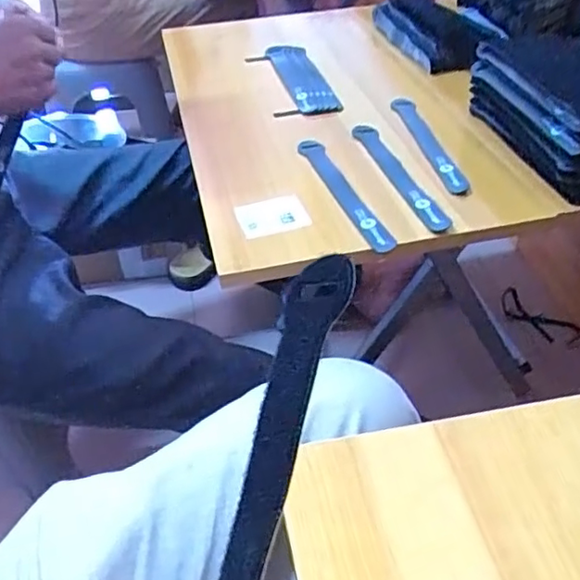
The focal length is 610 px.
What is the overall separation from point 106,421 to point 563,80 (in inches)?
24.14

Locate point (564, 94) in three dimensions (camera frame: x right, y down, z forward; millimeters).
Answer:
(248, -176, 551)

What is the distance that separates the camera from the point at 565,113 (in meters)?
0.550

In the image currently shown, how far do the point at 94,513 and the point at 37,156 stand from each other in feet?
2.238

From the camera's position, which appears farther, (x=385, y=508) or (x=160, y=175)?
(x=160, y=175)

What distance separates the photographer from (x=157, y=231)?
1009 millimetres

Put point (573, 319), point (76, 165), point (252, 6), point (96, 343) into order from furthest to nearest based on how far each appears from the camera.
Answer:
point (252, 6)
point (573, 319)
point (76, 165)
point (96, 343)

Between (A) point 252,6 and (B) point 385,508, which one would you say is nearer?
(B) point 385,508

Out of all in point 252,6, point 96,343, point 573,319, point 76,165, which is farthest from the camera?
point 252,6

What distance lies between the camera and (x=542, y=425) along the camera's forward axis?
37.1 cm

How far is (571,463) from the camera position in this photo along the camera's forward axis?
351 millimetres

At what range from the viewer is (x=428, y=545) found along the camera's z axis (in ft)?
1.044

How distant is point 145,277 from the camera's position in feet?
4.247

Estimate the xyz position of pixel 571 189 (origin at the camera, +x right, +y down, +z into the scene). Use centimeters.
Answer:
(25.8, -9.2, 55.9)

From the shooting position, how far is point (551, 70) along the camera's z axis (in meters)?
0.572

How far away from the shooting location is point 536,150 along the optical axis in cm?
58.3

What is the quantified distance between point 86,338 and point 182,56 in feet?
1.883

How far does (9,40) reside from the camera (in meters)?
0.624

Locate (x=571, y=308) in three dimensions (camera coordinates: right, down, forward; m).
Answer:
(0.530, 0.036, 1.150)

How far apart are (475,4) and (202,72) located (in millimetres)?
467

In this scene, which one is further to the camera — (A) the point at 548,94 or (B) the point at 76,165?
(B) the point at 76,165

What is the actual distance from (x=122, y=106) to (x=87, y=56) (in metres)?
0.343

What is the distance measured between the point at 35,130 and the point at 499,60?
0.919 metres
